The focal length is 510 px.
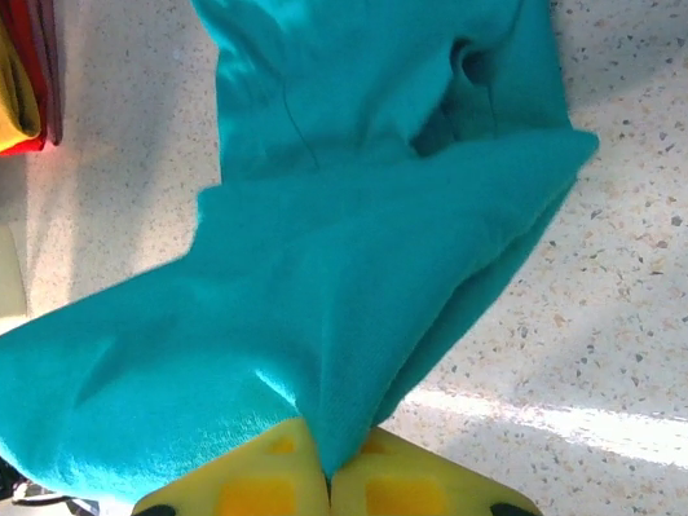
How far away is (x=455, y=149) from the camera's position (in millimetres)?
226

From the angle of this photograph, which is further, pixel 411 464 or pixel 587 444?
pixel 587 444

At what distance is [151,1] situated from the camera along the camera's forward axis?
0.38 m

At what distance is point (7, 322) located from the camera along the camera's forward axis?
53.7 cm

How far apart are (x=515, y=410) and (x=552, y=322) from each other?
4.8 centimetres

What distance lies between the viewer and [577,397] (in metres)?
0.23

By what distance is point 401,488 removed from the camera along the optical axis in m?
0.07

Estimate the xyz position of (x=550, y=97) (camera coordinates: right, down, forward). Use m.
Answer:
(0.088, -0.068, 0.218)

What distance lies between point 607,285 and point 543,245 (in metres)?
0.03

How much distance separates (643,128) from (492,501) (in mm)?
192

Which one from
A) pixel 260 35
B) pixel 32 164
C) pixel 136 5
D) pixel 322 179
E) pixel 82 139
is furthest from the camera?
pixel 32 164

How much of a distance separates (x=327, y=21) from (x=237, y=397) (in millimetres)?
219

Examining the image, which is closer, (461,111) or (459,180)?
(459,180)

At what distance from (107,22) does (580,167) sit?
0.39 meters

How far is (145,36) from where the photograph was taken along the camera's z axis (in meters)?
0.38

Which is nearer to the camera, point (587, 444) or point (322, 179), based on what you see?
point (587, 444)

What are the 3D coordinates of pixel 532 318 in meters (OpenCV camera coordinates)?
(0.087, 0.028, 0.237)

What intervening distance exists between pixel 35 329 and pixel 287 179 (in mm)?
148

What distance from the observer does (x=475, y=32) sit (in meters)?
0.23

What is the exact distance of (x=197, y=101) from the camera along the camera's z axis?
1.166 feet

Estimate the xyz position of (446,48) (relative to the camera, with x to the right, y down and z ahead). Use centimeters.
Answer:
(4.7, -9.6, 23.3)

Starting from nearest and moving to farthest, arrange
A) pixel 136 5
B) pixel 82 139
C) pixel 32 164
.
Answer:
pixel 136 5 → pixel 82 139 → pixel 32 164

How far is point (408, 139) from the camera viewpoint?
250 millimetres
